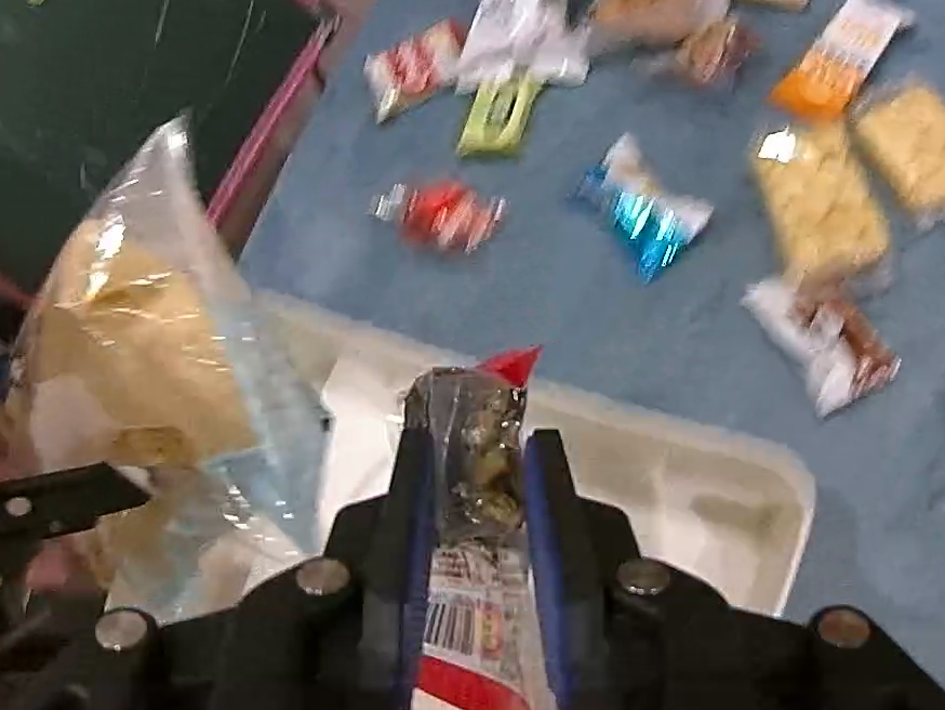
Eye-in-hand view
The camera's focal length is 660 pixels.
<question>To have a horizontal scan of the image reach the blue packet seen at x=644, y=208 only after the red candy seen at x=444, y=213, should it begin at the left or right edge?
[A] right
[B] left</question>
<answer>B</answer>
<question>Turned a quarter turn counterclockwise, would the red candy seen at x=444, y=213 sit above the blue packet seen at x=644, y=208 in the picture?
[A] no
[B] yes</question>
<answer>A</answer>
